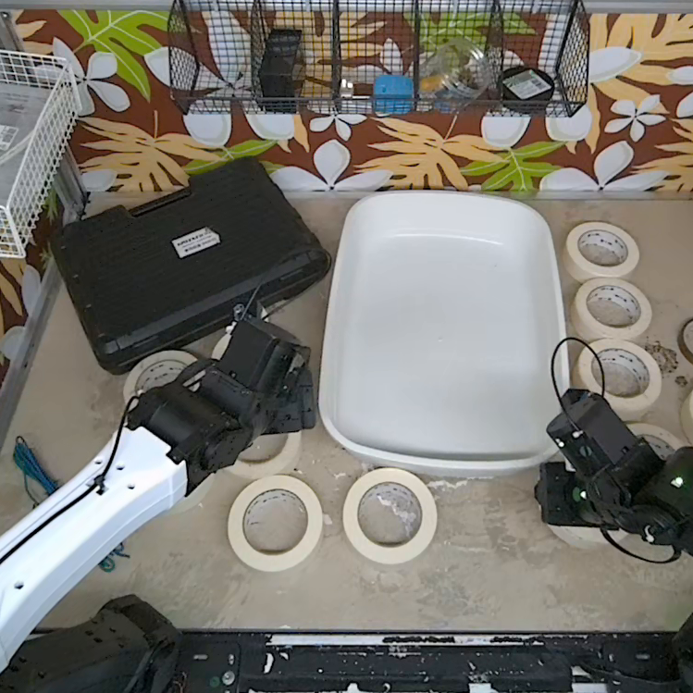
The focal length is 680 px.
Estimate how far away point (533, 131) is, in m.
1.177
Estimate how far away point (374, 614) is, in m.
0.804
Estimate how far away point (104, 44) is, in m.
1.037
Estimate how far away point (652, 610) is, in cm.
80.4
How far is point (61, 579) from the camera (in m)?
0.462
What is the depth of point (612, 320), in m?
1.057
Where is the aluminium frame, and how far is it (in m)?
(21, 270), 1.102 m
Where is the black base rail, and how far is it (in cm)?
(228, 670), 75.5 cm
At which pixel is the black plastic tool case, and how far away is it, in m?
(228, 245), 1.068 m
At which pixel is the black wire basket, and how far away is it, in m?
(268, 40), 0.995 m
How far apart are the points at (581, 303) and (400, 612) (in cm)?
51.7
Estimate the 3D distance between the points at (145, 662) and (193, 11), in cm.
80.0
